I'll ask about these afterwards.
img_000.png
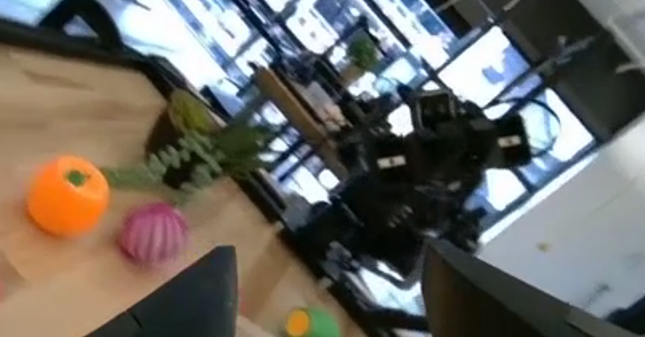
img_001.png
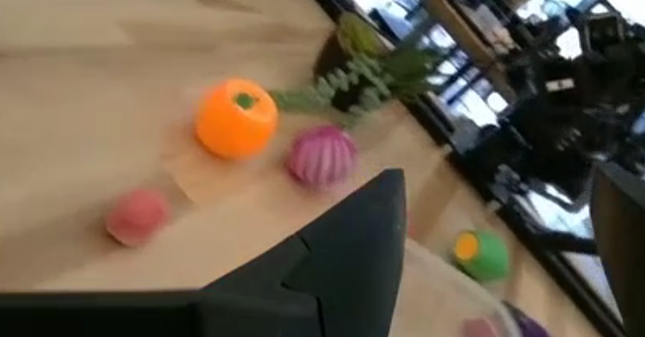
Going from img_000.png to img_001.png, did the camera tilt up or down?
Down.
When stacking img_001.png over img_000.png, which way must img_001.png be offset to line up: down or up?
Down.
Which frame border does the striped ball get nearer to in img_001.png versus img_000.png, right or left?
Right.
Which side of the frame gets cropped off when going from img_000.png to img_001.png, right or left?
Right.
